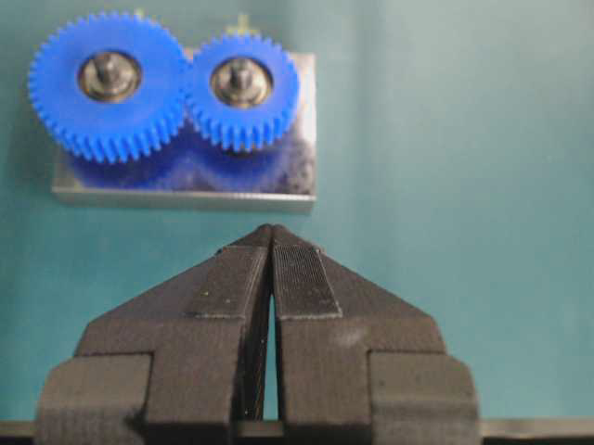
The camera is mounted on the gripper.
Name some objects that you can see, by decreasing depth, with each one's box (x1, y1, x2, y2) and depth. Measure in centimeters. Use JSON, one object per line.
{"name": "silver metal block", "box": [52, 53, 316, 212], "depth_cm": 33.3}
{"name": "blue plastic gear", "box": [187, 35, 300, 152], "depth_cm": 30.1}
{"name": "blue plastic gear", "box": [29, 13, 188, 163], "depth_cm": 29.5}

